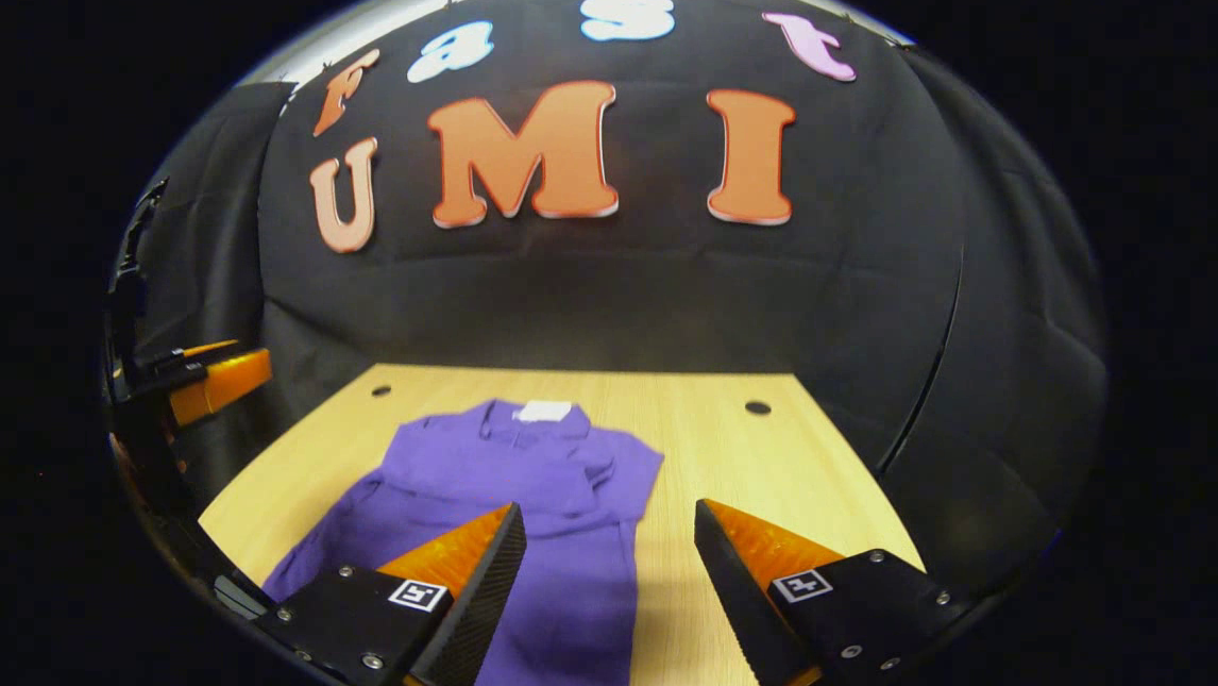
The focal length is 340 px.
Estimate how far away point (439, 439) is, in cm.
50.7
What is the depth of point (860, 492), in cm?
34.8
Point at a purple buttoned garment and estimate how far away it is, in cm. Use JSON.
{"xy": [479, 458], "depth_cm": 46.0}
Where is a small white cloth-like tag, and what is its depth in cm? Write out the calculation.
Position in the image: (540, 411)
Edges: (517, 411), (569, 411)
Apparent size = 569 - 517 = 52 px
Actual size ≈ 9.8 cm
Depth = focal length · actual size / apparent size = 340 · 9.8 / 52 = 64.1 cm
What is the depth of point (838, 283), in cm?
55.0
